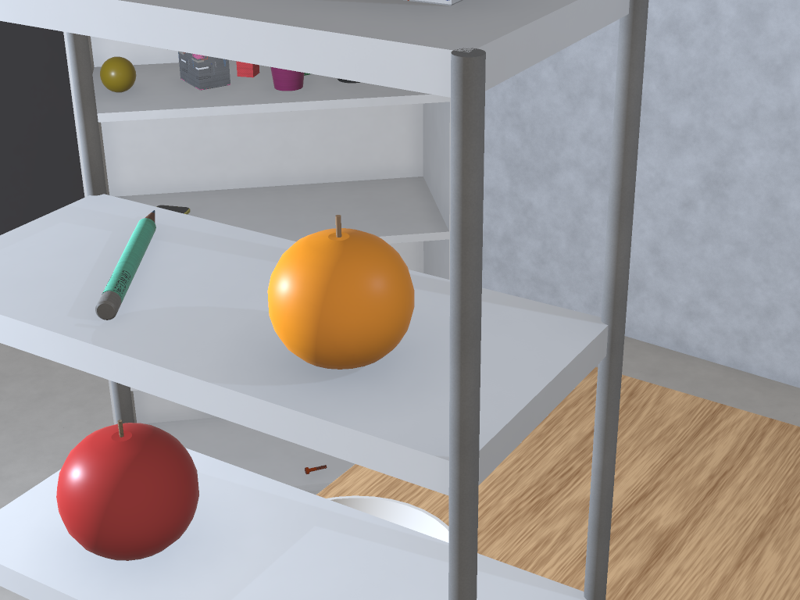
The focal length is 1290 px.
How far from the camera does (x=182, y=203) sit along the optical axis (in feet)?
8.818

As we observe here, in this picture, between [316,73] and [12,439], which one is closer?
[316,73]

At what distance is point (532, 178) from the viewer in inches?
132.37

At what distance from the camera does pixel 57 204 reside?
358.3cm

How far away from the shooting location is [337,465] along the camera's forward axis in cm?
281.0

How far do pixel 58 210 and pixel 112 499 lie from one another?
18.7 centimetres

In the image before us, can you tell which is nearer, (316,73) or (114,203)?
(316,73)

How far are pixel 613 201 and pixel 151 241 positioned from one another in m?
0.277

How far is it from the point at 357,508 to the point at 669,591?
0.256 meters

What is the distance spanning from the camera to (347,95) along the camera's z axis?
7.898ft

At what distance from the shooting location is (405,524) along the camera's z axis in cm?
103.3

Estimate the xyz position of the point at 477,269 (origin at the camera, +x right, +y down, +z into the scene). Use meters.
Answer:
(0.029, -0.011, 0.486)

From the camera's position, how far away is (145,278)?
27.42 inches

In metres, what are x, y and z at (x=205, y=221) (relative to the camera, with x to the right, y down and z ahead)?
(-0.116, -0.047, 0.767)

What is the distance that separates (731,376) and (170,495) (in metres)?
2.619

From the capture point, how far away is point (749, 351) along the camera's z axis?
124.50 inches

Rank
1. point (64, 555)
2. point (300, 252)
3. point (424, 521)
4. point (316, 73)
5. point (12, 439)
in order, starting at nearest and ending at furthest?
point (316, 73) < point (300, 252) < point (64, 555) < point (424, 521) < point (12, 439)

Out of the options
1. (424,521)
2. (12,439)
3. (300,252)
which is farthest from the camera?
(12,439)

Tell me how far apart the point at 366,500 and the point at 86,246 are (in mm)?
391

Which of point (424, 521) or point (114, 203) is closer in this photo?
point (114, 203)

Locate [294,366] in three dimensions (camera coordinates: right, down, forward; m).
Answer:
(-0.049, 0.031, 0.606)

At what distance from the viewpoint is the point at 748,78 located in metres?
2.908

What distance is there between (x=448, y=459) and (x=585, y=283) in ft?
9.476
